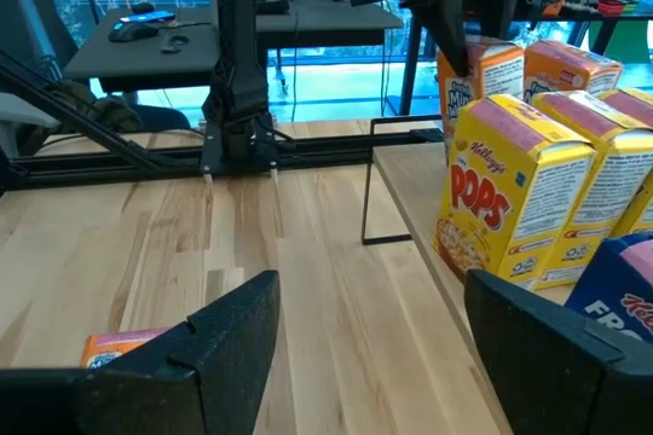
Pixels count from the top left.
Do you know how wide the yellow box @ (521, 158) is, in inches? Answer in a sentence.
To fit around the yellow box @ (521, 158), the fingers should spread 3.1 inches.
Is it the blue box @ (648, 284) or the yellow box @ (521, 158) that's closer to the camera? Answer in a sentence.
Checking the blue box @ (648, 284) against the yellow box @ (521, 158), the one with less depth is the blue box.
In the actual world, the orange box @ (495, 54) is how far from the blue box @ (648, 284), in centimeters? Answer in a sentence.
The orange box @ (495, 54) and the blue box @ (648, 284) sit about 22.3 centimeters from each other.
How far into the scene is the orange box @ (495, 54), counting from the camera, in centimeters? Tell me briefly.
The orange box @ (495, 54) is at a depth of 29.9 centimeters.
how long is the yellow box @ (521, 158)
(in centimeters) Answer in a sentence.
The estimate for the length of the yellow box @ (521, 158) is 12.3 centimeters.
